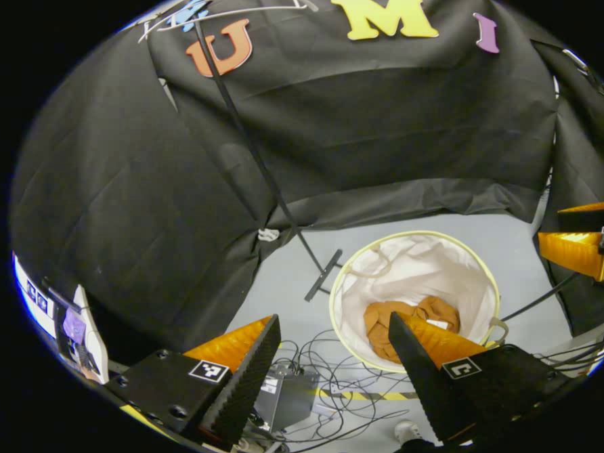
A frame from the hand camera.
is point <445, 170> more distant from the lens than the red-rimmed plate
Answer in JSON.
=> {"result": null}
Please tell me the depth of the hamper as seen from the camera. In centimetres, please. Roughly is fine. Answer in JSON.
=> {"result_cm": 27}
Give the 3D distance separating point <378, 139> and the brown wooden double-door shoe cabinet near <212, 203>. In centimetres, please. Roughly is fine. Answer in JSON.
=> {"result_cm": null}
